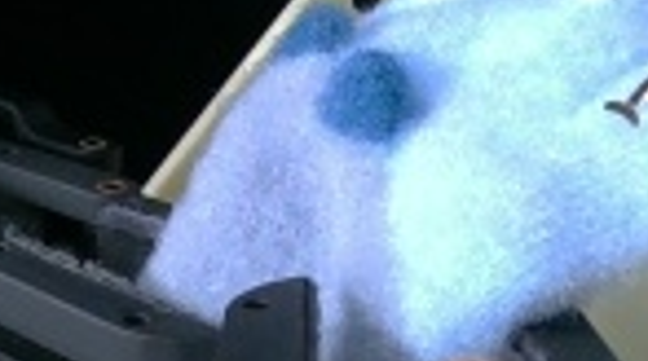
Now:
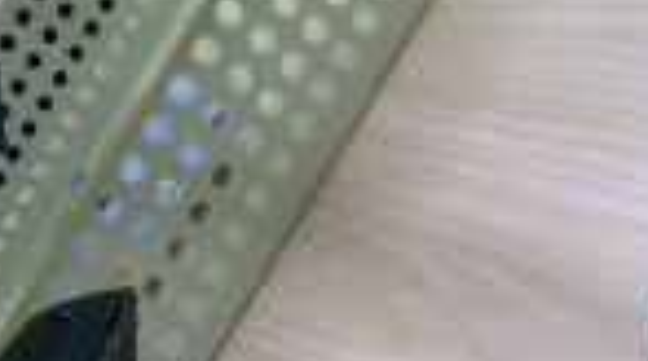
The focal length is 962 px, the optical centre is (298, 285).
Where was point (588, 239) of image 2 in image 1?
out of view
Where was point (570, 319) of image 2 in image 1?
out of view
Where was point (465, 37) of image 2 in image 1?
out of view
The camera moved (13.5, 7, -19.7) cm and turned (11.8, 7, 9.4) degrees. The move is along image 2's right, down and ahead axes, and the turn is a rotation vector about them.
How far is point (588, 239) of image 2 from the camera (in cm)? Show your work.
In image 1: out of view, so can't triangulate
Estimated depth ≈ 25.9 cm
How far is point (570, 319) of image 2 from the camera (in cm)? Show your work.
In image 1: out of view, so can't triangulate
Estimated depth ≈ 25.1 cm
